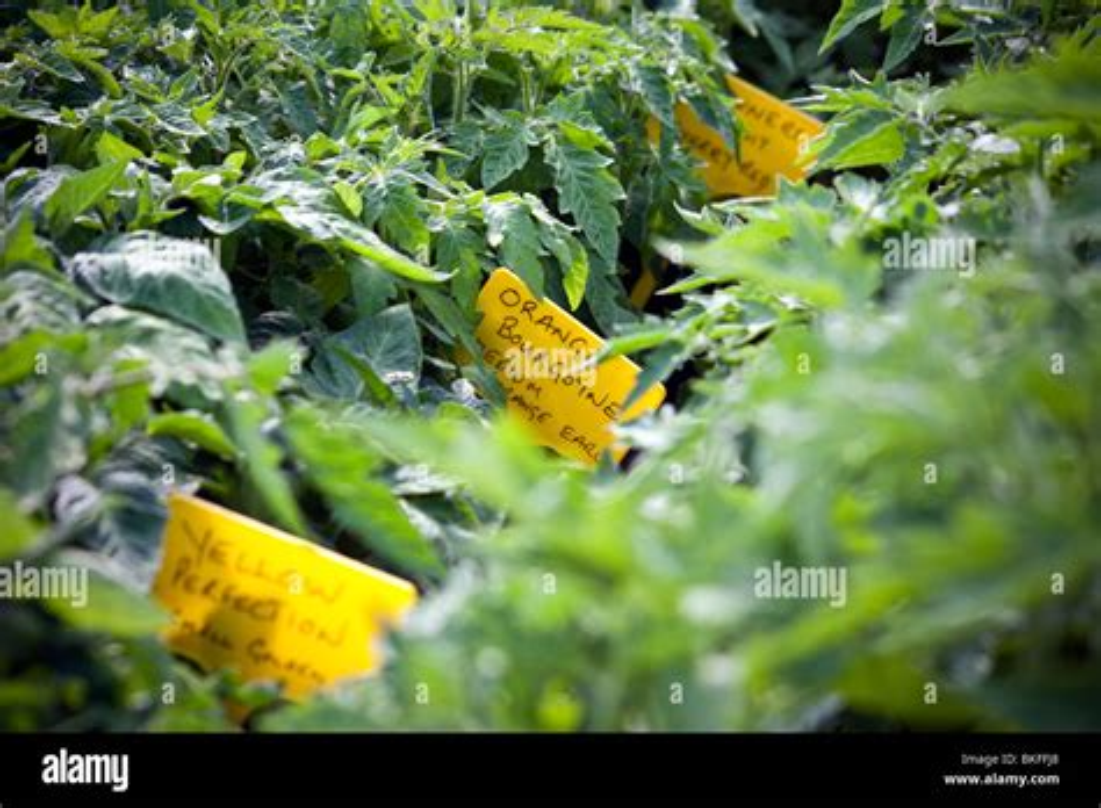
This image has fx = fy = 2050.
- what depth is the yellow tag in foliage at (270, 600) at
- 34.1 in.
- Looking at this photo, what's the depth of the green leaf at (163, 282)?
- 36.3 in.
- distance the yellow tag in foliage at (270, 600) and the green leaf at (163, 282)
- 6.2 in.
